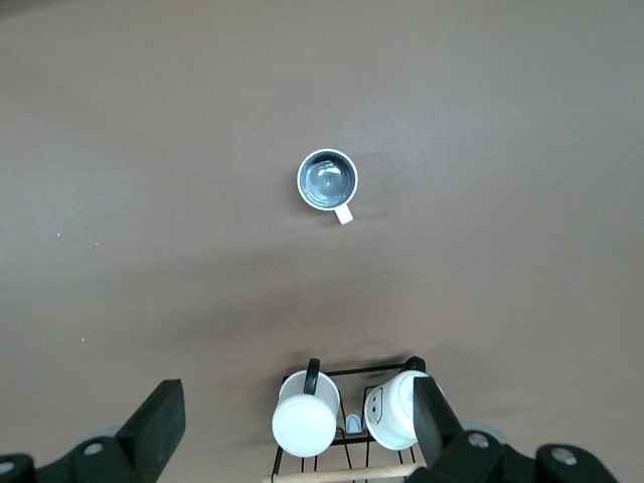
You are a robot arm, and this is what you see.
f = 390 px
what depth is the spot at column 453, row 103 at
Measure in centimetres.
59.3 cm.
What distance is the spot at column 202, row 137 from the camera at (centimetres)?
61.2 cm.
the spot at column 330, row 305 further than 36 cm from cam
Yes.
Can you tell how far the spot at column 301, row 208 is from the camera (centimetres)?
62.4 cm.
At what distance from the camera does the spot at column 29, row 27 appear (centimetres)?
59.7 cm.
So how far away from us is the spot at column 50, row 129 in this picture (centimetres)?
61.8 cm.
What is the Euclidean distance between the spot at column 411, row 157 and the spot at column 330, row 305 (centimetres)?
27.0 cm.
